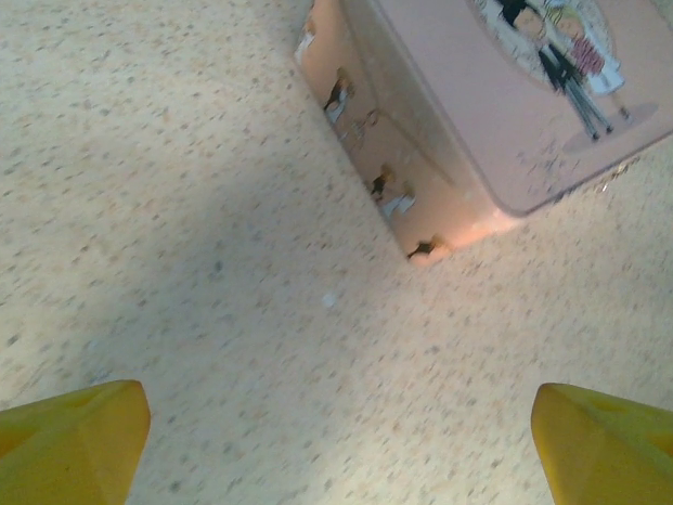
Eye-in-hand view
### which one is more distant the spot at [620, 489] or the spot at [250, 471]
the spot at [250, 471]

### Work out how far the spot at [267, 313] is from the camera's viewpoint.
0.227m

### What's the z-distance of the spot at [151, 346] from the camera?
0.203m

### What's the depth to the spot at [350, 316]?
0.244m

